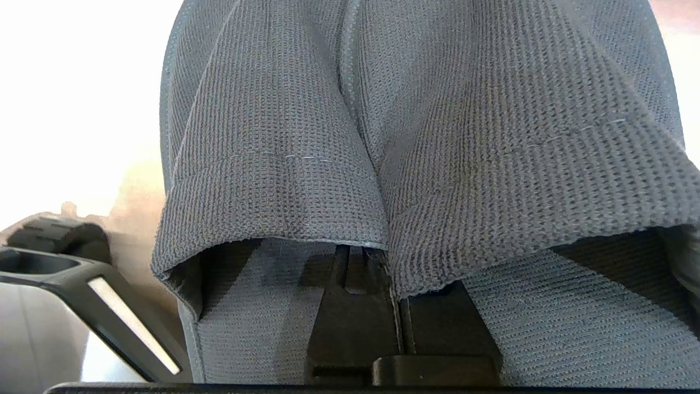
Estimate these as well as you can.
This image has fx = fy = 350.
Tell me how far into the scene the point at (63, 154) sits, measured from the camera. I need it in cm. about 48.6 cm
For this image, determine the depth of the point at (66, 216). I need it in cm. about 49.3 cm
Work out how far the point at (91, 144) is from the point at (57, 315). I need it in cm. about 30.8 cm
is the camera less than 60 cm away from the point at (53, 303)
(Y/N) Y
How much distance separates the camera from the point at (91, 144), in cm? about 48.8 cm
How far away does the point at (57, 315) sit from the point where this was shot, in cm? about 26.8 cm
